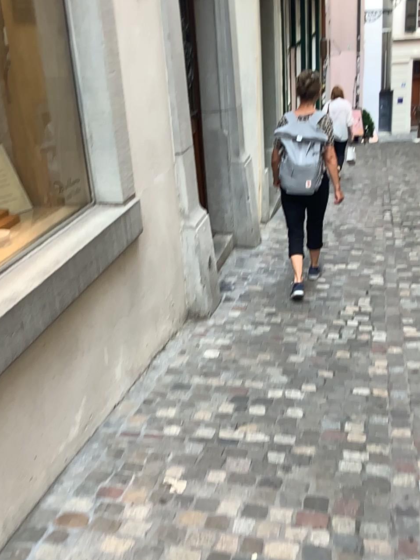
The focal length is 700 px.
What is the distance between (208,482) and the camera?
2611 mm

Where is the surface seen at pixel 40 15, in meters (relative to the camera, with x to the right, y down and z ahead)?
(-0.78, -1.21, 3.27)

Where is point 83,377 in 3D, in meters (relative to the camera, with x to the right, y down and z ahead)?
(-0.55, 0.42, 3.00)

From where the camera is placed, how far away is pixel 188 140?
4845 millimetres

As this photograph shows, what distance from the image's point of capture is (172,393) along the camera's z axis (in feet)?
11.1

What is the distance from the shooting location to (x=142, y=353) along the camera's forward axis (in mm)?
3764

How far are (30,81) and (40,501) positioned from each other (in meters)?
1.99

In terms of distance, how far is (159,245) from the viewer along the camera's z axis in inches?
160

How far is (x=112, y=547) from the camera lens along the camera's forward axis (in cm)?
223

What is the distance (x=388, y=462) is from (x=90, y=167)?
1.94m

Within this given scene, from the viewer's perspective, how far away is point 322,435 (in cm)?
294

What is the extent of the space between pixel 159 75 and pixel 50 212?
47.5 inches

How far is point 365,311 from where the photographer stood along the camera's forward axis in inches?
176

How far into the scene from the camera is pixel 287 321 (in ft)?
14.2

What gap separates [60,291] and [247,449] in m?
0.99

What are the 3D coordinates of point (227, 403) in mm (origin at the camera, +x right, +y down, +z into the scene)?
(85, 580, 3253)
